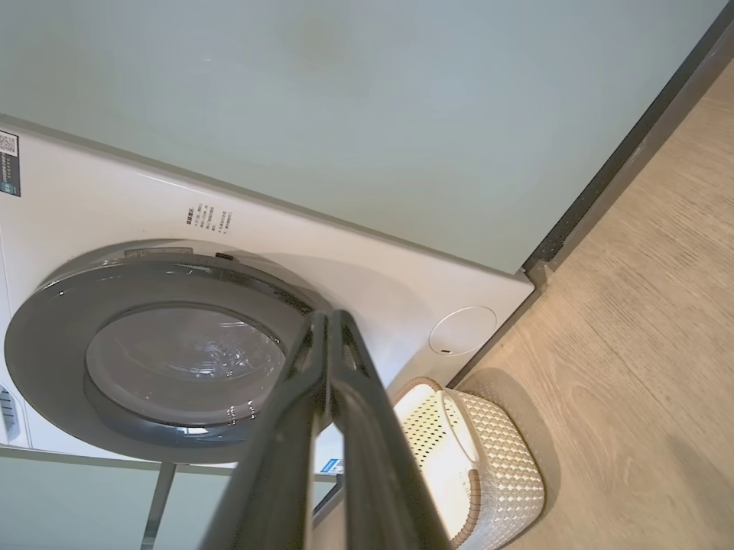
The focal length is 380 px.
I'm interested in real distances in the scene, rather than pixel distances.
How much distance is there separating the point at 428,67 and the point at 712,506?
0.500 metres

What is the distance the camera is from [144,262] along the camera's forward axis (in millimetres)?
365

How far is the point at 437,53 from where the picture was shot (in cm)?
35.4

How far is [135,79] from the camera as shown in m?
0.301

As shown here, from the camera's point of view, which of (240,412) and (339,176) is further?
(240,412)

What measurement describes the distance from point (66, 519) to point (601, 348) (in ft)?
3.582

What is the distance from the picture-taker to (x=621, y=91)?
42.2 cm

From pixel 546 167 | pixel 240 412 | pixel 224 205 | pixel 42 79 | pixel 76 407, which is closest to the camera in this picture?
pixel 42 79

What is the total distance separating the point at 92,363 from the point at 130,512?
50.8cm

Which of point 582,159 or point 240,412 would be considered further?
point 240,412

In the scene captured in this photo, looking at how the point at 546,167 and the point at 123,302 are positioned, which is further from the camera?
the point at 546,167

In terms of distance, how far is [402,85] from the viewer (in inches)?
14.30

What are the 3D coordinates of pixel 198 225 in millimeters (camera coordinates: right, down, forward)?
(-188, -55, 398)

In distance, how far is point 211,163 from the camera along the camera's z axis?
35.9cm

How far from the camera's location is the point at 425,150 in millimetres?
408

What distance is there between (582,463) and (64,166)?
670mm

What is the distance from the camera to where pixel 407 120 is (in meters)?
0.384

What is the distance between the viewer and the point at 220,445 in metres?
0.629

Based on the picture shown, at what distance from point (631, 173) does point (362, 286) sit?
385 mm

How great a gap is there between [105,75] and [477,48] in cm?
33.8

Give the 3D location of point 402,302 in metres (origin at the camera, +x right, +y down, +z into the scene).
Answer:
(0.049, 0.040, 0.537)

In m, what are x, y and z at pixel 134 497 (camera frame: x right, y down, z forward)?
(-0.492, 0.475, 0.731)

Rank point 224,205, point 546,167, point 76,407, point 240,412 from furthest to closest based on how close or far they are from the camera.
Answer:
1. point 240,412
2. point 76,407
3. point 546,167
4. point 224,205
